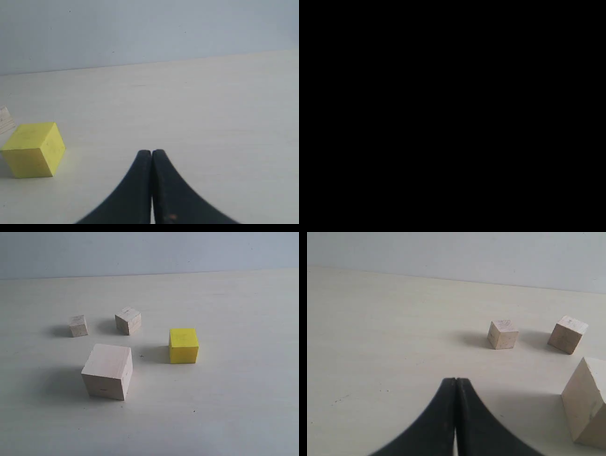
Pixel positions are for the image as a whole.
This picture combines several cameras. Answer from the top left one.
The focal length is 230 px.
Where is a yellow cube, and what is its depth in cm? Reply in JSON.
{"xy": [34, 148], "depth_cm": 32.0}
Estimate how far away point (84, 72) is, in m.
0.663
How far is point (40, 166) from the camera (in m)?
0.339
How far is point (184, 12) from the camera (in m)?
0.599
